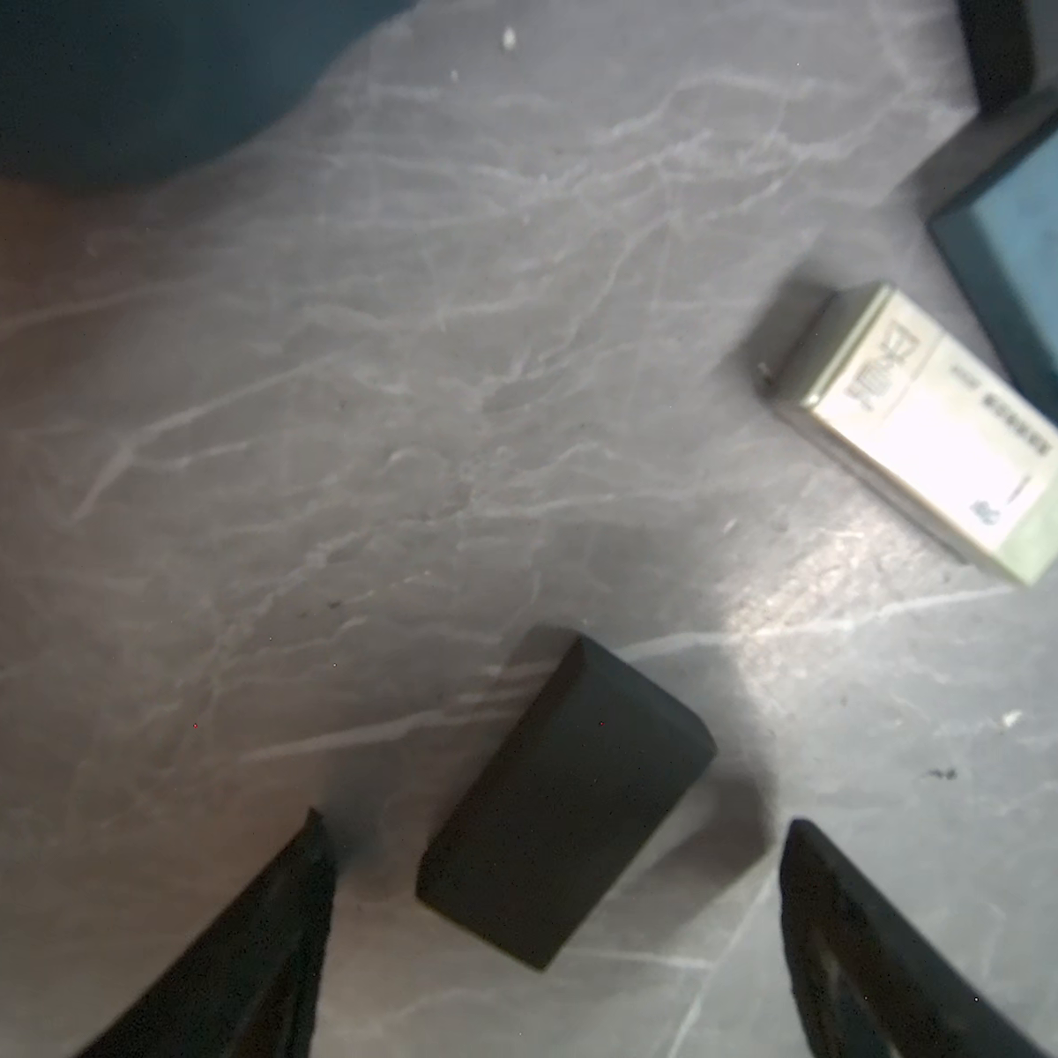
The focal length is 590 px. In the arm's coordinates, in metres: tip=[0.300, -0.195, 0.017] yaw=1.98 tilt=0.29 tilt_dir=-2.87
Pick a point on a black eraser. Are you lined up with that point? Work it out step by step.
Black eraser: at (594, 765)
Spot straight below the gripper: (562, 854)
Error right in the picture ≈ 0.004 m
Error up in the picture ≈ 0.018 m
Picture right, in the arm's axes = (cos(yaw), sin(yaw)) = (cos(1.98), sin(1.98)) = (-0.398, 0.917)
Picture up, in the arm's axes = (-sin(yaw), cos(yaw)) = (-0.917, -0.398)
Move = error right × picture right + error up × picture up = 0.004 × (-0.398, 0.917) + 0.018 × (-0.917, -0.398) = (-0.018, -0.003) m
New position = tip + move = (0.300, -0.195) + (-0.018, -0.003) = (0.282, -0.198) m
Length of the move = √((-0.018)² + (-0.003)²) = 0.018 m
Lined up (within 0.02 m)? 0.018 < 0.02, so yes
